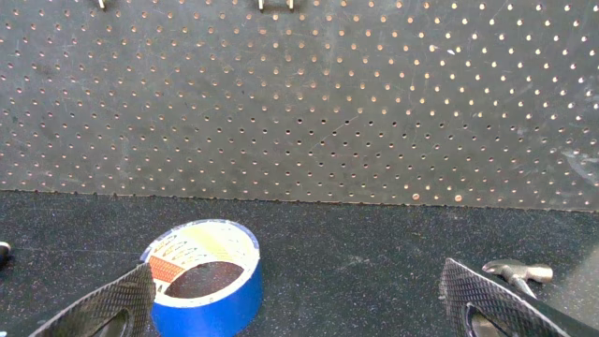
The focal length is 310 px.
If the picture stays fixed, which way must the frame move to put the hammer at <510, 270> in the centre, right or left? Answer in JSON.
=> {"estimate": "right"}
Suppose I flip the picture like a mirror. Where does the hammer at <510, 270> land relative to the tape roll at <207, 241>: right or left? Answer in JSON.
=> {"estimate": "left"}
